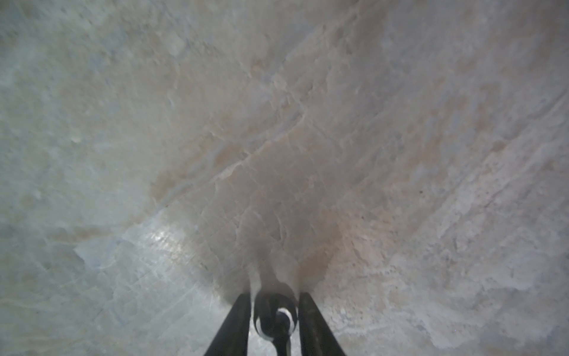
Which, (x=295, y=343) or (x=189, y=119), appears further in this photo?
(x=295, y=343)

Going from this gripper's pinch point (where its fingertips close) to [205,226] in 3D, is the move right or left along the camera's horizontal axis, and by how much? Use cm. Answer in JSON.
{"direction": "left", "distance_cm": 2.9}

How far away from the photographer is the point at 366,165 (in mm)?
85

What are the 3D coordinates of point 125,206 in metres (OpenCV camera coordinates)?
(-0.062, 0.007, 0.082)

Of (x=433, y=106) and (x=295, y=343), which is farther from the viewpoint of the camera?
(x=295, y=343)

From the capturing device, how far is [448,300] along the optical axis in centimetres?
10.2

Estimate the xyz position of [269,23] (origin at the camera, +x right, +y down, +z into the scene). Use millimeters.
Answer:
(-2, -56, 72)

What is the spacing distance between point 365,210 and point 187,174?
0.078 metres

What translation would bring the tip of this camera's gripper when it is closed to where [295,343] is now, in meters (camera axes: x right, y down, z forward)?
(0.011, 0.024, 0.008)

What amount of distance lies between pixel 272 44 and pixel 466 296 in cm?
14.6

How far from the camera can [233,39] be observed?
0.072m

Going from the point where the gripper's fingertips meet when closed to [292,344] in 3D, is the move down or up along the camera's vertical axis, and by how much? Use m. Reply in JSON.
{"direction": "down", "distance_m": 0.024}

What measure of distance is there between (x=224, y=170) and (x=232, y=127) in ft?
0.054

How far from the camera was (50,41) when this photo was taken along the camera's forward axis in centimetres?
6.9

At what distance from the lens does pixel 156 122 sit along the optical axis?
7.6 cm

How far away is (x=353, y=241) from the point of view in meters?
0.092

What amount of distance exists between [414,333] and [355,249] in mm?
59

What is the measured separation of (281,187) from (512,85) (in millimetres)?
103

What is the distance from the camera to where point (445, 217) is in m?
0.092

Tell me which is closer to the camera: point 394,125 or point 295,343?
point 394,125

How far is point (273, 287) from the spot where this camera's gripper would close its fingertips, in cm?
0.7

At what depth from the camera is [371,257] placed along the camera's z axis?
0.309 ft

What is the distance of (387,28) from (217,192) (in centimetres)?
8.8

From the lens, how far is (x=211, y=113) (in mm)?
77

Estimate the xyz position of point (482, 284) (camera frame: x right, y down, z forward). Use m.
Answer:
(0.106, 0.045, 0.102)
